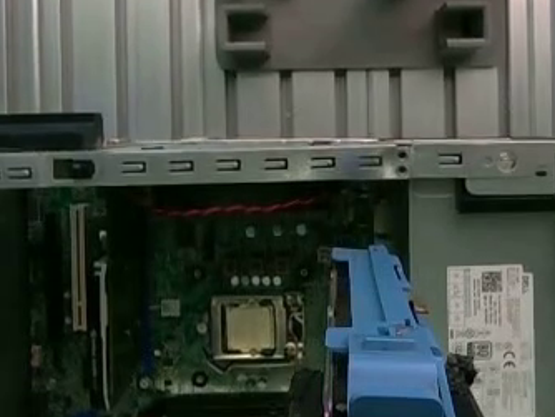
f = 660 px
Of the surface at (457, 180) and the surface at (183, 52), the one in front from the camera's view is the surface at (457, 180).
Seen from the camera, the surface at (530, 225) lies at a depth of 31.5 cm.
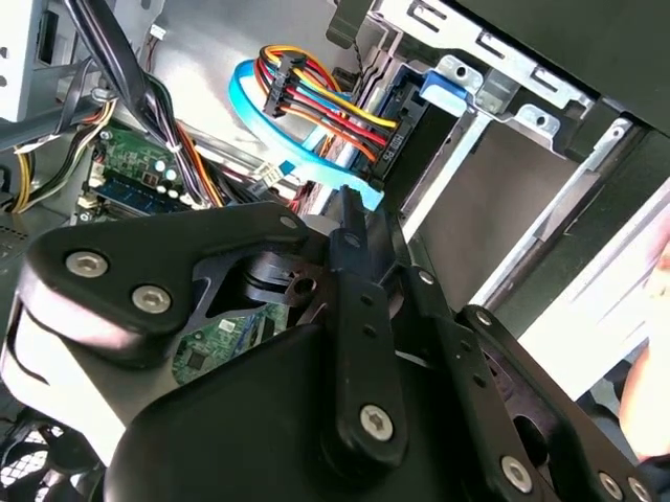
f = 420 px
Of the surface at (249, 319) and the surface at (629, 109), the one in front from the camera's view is the surface at (629, 109).
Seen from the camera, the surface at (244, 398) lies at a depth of 6.7 cm.
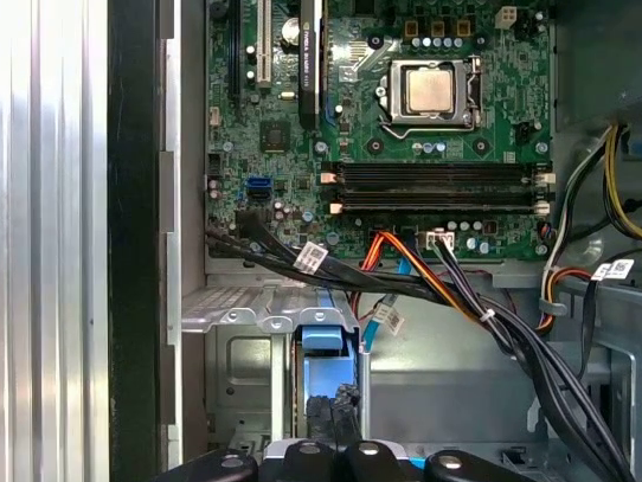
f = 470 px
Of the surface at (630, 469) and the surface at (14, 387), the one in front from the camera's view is the surface at (630, 469).
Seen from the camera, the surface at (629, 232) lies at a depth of 30.9 cm.
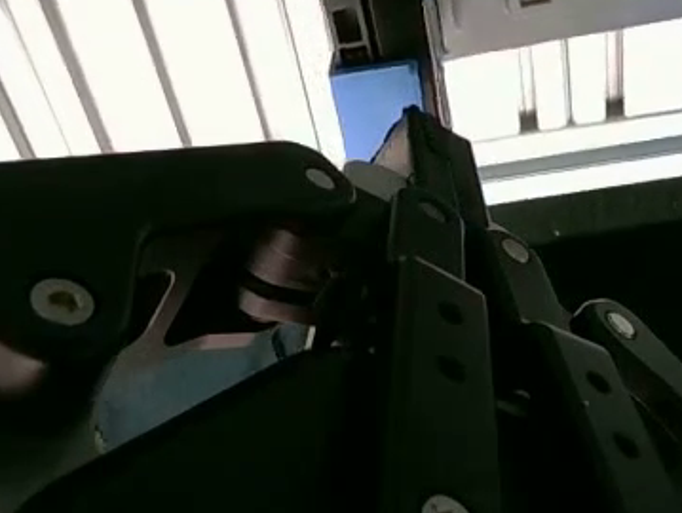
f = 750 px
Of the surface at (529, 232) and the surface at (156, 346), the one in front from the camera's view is the surface at (156, 346).
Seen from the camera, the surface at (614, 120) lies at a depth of 34.3 cm.
